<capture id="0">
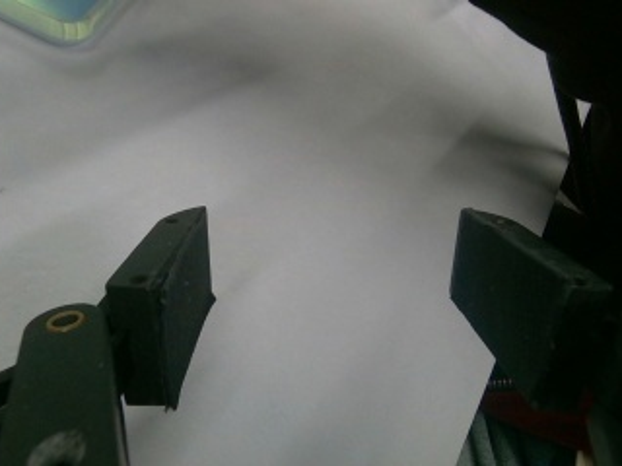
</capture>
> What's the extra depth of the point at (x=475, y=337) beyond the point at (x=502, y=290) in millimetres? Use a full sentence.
With the point at (x=502, y=290) set to zero depth, the point at (x=475, y=337) sits at 117 mm.
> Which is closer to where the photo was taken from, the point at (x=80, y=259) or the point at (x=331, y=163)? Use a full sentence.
Of the point at (x=80, y=259) and the point at (x=331, y=163), the lower depth value goes to the point at (x=80, y=259).
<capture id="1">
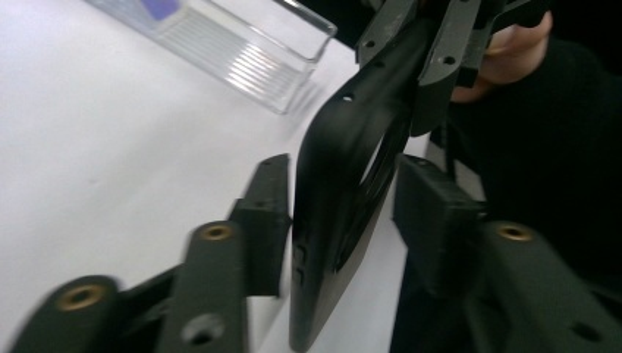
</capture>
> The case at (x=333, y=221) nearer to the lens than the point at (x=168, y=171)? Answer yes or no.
Yes
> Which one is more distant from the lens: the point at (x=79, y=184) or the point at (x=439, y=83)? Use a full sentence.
Looking at the point at (x=79, y=184) and the point at (x=439, y=83), the one further back is the point at (x=79, y=184).
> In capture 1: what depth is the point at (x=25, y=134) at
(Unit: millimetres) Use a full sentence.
By my estimate, the point at (x=25, y=134) is 222 mm from the camera.
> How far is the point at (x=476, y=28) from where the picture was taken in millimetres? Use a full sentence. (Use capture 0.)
The point at (x=476, y=28) lies at roughly 362 mm from the camera.
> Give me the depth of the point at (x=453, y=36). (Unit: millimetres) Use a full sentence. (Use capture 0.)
Looking through the camera, the point at (x=453, y=36) is about 336 mm away.
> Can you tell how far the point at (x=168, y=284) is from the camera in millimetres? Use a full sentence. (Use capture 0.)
In camera coordinates, the point at (x=168, y=284) has a depth of 70 mm.
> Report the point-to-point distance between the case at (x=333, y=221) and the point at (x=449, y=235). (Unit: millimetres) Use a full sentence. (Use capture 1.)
The 3D distance between the case at (x=333, y=221) and the point at (x=449, y=235) comes to 29 mm.
